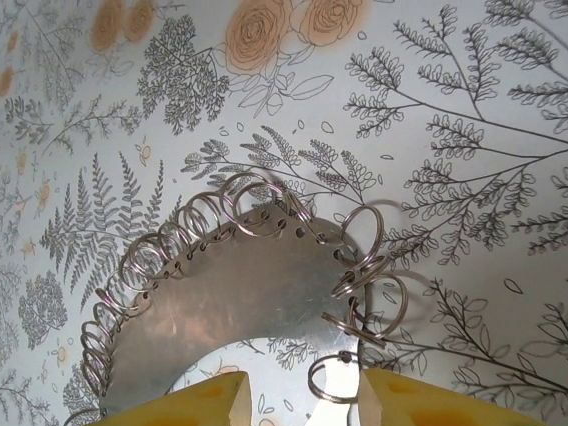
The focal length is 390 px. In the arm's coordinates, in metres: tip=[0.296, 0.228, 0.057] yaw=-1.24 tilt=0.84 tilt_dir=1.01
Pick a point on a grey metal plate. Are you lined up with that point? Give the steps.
Grey metal plate: at (249, 287)
Where the gripper would land if it went straight down: (381, 365)
Offset right in the picture ≈ -0.058 m
Offset up in the picture ≈ 0.029 m
Picture right, in the arm's axes = (cos(yaw), sin(yaw)) = (cos(-1.24), sin(-1.24)) = (0.325, -0.946)
Picture up, in the arm's axes = (-sin(yaw), cos(yaw)) = (0.946, 0.325)
Move = offset right × picture right + offset up × picture up = -0.058 × (0.325, -0.946) + 0.029 × (0.946, 0.325) = (0.009, 0.064) m
Target = tip + move = (0.296, 0.228) + (0.009, 0.064) = (0.305, 0.292) m
Length of the move = √(0.009² + 0.064²) = 0.065 m
Lined up (within 0.02 m)? 0.065 ≥ 0.02, so no
